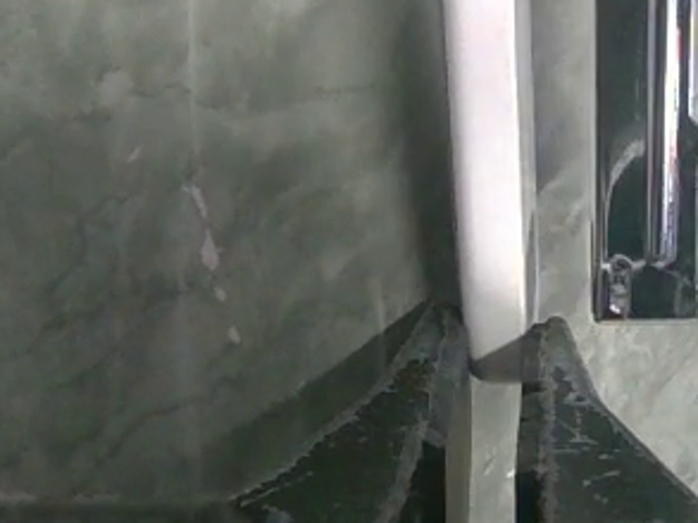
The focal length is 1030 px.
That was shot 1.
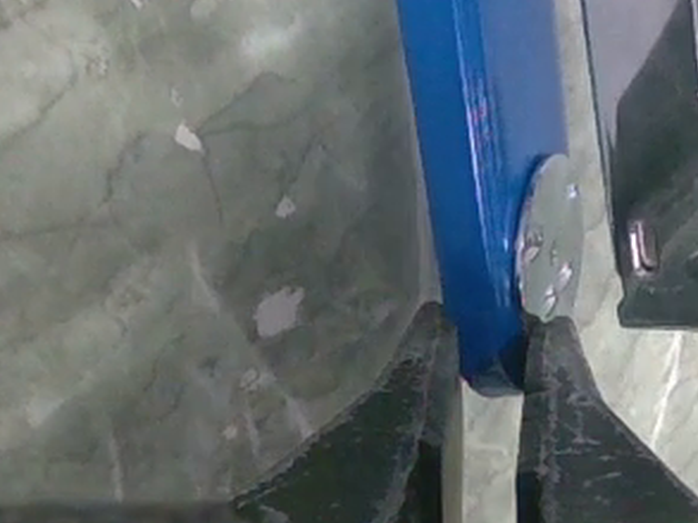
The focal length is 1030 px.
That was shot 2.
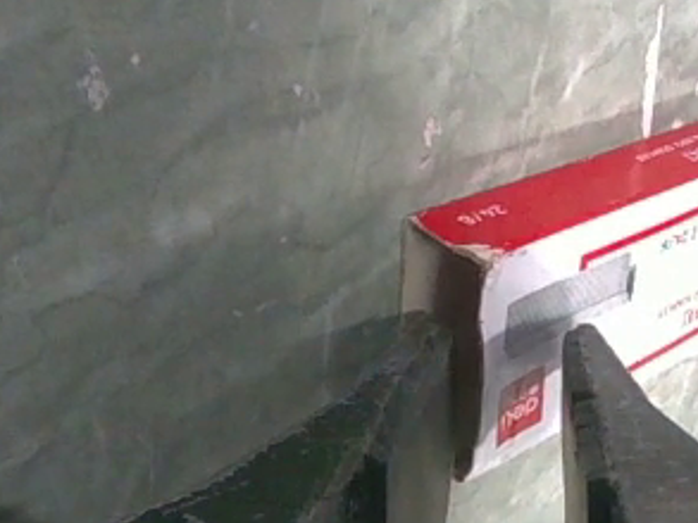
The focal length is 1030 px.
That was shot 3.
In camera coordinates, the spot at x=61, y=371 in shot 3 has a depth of 12.0 centimeters.
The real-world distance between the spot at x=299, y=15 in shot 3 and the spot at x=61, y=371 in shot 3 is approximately 4.7 centimeters.
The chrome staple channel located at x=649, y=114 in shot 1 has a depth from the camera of 12.5 centimeters.
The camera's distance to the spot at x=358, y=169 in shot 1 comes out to 14.0 centimeters.
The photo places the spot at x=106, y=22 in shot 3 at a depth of 10.7 centimeters.
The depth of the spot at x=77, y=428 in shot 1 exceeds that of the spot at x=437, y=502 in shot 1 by 3.8 centimeters.
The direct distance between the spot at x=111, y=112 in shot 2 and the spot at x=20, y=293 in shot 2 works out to 2.5 centimeters.
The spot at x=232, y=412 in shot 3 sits 13.7 centimeters from the camera.
